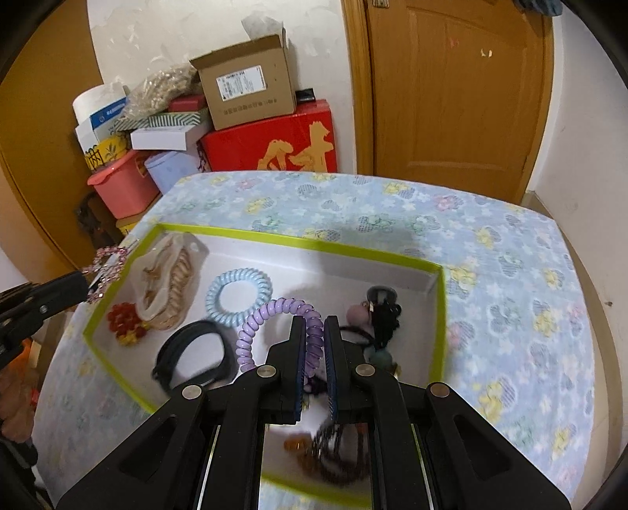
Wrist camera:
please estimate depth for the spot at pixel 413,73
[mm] about 549 mm
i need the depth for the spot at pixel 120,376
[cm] about 12.7 cm
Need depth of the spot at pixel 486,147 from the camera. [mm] about 722 mm
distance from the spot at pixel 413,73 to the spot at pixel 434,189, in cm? about 63.1 cm
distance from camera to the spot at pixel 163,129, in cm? about 50.3 cm
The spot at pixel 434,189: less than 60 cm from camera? yes
